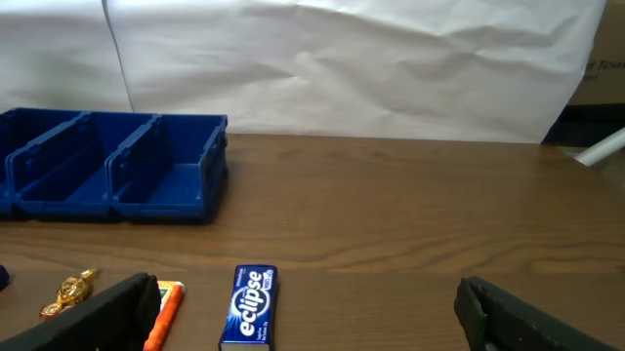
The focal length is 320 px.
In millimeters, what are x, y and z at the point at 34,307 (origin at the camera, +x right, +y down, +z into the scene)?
(-235, 110, 271)

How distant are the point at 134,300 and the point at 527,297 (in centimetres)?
35.2

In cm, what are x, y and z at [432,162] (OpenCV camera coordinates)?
(21.0, -2.8, 55.1)

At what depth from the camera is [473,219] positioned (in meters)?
0.415

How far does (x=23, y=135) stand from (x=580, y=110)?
41.80 inches

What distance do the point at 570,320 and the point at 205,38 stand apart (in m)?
0.583

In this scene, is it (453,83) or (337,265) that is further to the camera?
(453,83)

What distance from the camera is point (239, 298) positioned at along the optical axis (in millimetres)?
261

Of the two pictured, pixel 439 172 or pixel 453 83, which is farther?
pixel 453 83

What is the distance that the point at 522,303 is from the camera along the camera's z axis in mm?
77

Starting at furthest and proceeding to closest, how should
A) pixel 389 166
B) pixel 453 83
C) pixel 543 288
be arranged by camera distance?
pixel 453 83
pixel 389 166
pixel 543 288

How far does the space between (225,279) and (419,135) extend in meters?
0.470

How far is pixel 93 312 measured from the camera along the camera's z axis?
0.069 meters

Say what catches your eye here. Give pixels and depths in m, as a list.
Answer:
- white backdrop (341, 67): 0.546 m

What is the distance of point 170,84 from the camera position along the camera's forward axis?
54.9 cm

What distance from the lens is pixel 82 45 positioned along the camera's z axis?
0.513 metres

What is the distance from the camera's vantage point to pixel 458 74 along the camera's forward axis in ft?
1.842

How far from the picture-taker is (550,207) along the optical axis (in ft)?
1.479
